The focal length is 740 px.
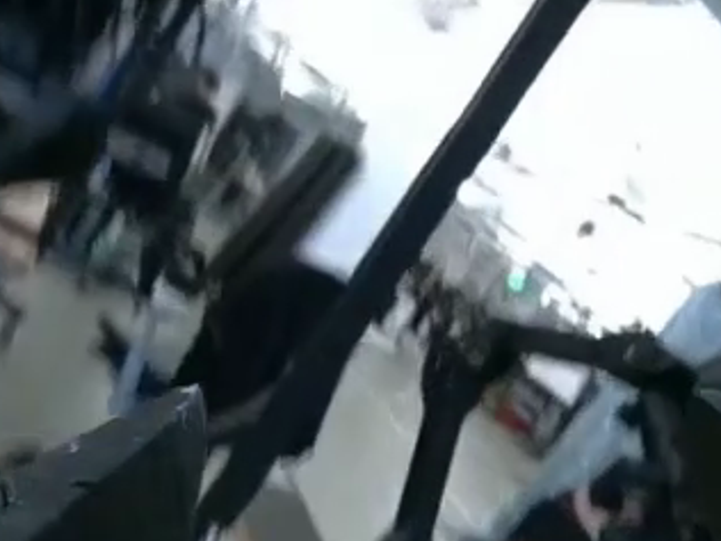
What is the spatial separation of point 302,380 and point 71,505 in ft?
2.156

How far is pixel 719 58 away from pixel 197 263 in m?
3.729

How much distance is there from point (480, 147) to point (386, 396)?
4470 mm

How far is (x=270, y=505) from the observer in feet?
10.821

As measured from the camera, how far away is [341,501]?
3590 mm

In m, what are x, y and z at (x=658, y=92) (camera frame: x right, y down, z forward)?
(1.772, -1.055, 4.392)

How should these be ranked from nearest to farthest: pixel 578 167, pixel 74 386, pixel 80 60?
pixel 80 60 < pixel 74 386 < pixel 578 167

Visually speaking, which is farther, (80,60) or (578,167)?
(578,167)

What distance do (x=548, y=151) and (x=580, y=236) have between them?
55.6cm

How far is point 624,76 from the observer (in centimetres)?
441.2

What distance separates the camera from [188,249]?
1.786m

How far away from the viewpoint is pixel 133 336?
7.933 ft

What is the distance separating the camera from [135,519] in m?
0.083

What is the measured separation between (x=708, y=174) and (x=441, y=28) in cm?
183.3

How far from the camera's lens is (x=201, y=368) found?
90.02 inches

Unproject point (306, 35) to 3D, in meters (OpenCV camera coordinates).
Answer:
(-0.320, -1.415, 4.538)

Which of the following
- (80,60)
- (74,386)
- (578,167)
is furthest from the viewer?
(578,167)

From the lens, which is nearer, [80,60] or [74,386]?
[80,60]

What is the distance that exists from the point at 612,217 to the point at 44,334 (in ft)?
10.884

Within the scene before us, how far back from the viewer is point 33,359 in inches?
98.86

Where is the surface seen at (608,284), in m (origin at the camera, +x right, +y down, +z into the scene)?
(1.542, 0.088, 4.565)

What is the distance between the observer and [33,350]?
2.553 meters

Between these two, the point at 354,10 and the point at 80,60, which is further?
the point at 354,10
